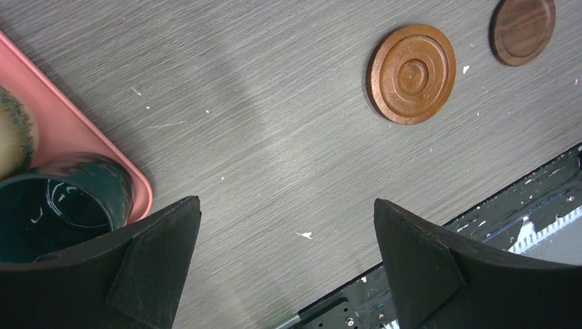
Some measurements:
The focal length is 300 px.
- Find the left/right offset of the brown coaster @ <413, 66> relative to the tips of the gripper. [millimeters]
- 141 millimeters right
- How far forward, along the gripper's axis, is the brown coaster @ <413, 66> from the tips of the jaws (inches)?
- 8.6 inches
